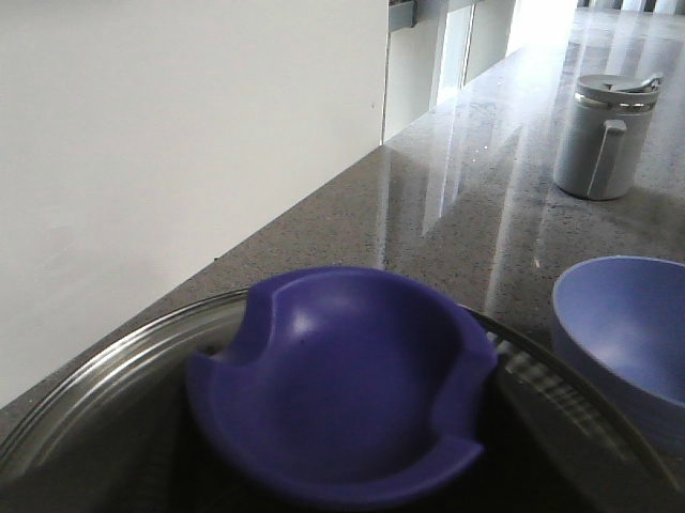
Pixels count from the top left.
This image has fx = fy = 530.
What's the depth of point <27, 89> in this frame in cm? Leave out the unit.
30
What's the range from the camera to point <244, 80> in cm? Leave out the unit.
45
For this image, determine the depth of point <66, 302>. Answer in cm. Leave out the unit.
35
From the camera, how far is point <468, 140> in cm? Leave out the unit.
76
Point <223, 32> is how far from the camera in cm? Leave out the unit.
42
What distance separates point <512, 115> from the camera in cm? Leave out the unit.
86
